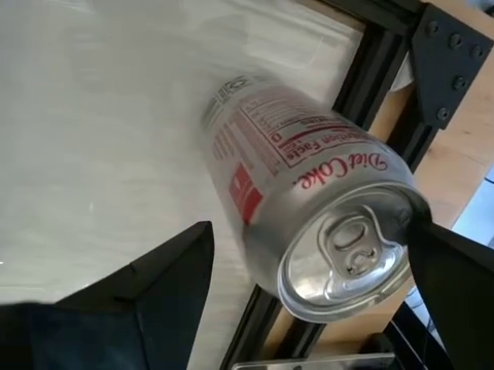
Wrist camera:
If the black frame rail at (412, 30) rolls and bumps the can at (322, 200), does the can at (322, 200) get pushed right or left as the camera sees it? Answer: left
Making a two-panel strip of the black frame rail at (412, 30) and the can at (322, 200) arranged as they are in the photo, which panel goes on the right, the black frame rail at (412, 30) or the can at (322, 200)? Answer: the black frame rail
With y growing downward, would a filter keeping objects whose y is smaller than the y of the black frame rail at (412, 30) keep the can at (322, 200)? Answer: no
Suppose one were moved onto the camera's line of sight to the other, both keeping their distances. Which of the black frame rail at (412, 30) or the can at (322, 200) would do the blocking? Answer: the can
